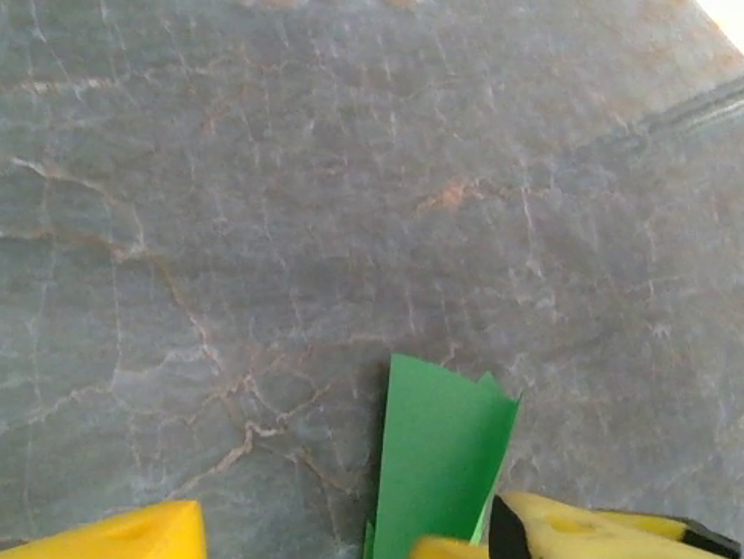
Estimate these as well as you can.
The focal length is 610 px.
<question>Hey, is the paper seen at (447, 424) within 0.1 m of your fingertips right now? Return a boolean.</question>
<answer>False</answer>
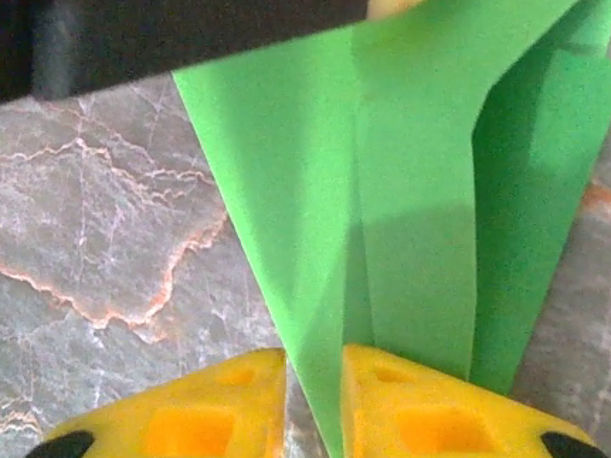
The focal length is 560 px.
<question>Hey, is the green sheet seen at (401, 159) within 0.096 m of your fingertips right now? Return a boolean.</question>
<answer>True</answer>
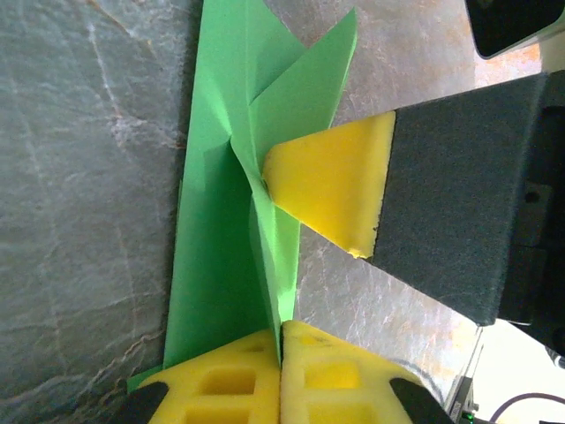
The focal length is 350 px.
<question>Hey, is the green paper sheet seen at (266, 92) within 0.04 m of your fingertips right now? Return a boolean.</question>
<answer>False</answer>
